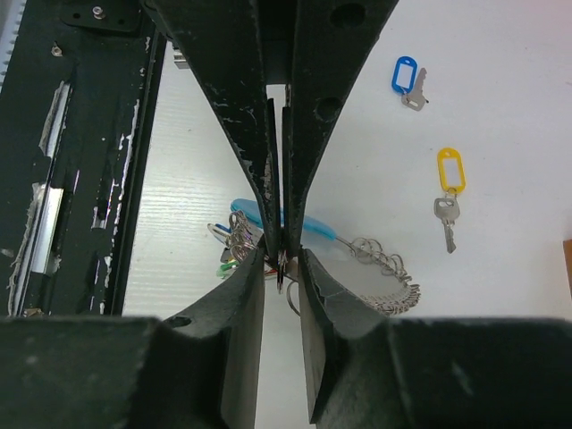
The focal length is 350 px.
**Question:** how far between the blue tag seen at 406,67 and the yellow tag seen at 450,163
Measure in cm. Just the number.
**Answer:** 11.2

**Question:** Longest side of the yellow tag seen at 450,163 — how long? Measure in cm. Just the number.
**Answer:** 4.9

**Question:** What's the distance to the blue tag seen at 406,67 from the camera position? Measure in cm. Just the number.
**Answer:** 36.4

